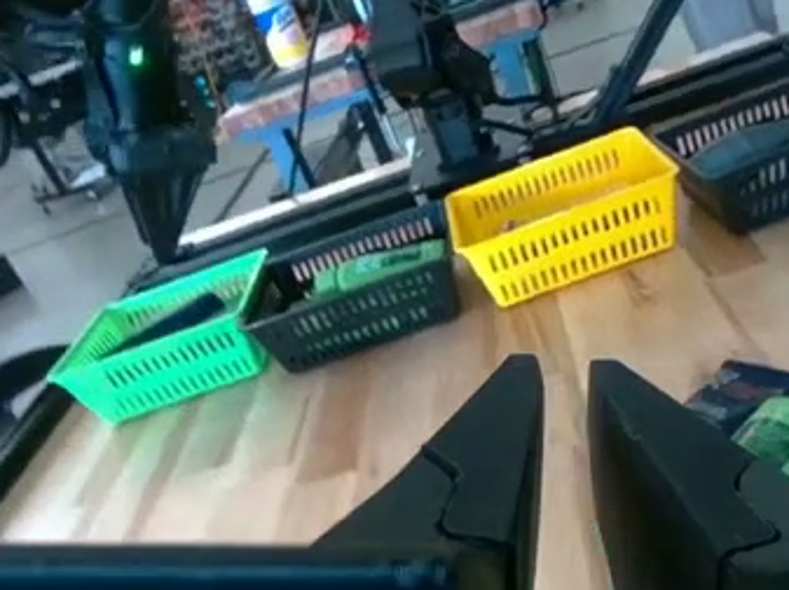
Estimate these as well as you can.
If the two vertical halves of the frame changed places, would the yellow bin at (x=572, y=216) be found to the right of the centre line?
no
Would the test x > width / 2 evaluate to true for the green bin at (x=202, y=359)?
no
